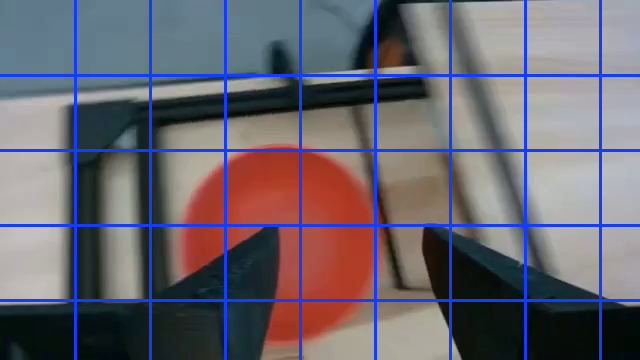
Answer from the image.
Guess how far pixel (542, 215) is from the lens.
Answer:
about 0.197 meters
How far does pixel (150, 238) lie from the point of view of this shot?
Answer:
about 0.283 meters
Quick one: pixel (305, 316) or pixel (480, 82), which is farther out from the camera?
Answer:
pixel (305, 316)
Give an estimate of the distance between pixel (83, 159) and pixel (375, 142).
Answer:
about 0.285 meters
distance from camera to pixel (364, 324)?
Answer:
about 0.303 meters
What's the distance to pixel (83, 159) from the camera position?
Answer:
about 0.287 meters
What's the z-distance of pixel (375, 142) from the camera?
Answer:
about 0.364 meters
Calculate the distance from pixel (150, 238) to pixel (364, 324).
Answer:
about 0.209 meters
